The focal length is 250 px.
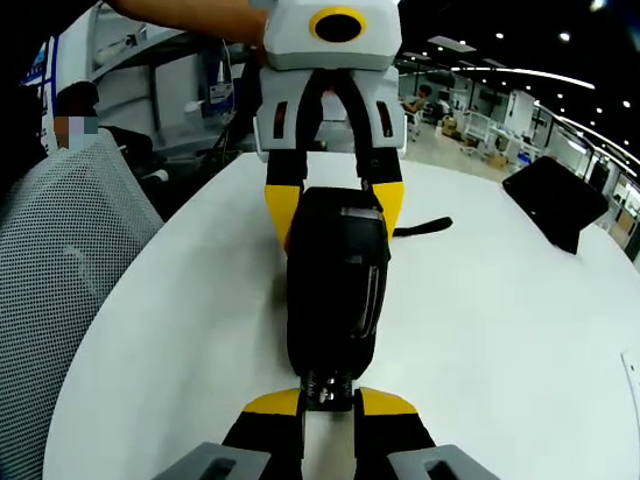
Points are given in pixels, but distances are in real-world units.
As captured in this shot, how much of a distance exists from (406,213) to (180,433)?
0.975 feet

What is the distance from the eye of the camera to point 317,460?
86 mm

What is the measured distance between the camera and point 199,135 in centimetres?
97.1

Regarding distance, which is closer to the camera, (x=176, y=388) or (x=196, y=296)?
(x=176, y=388)

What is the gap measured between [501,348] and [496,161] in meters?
4.00

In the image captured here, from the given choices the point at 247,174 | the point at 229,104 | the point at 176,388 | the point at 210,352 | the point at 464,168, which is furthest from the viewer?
the point at 464,168

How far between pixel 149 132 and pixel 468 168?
3.33 metres

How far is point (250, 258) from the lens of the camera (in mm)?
209

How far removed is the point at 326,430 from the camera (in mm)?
100

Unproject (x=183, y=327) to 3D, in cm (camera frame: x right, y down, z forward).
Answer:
(-9.6, 5.9, 14.6)

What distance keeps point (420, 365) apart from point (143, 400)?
177mm

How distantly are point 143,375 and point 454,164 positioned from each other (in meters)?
3.18

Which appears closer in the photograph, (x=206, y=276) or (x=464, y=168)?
(x=206, y=276)

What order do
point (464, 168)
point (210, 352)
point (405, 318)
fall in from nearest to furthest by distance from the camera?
point (210, 352) → point (405, 318) → point (464, 168)

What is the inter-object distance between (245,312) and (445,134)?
455.2cm

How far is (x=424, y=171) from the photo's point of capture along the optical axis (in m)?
0.42

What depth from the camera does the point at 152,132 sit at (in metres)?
1.52

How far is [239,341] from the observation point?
142mm

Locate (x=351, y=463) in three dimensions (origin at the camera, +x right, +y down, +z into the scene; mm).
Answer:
(15, 110, 85)

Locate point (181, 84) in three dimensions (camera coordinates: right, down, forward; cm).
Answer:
(-125.8, -145.7, 166.4)

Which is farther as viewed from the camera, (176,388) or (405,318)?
(405,318)

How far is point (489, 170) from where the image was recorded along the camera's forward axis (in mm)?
2696

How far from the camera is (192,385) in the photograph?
114 millimetres
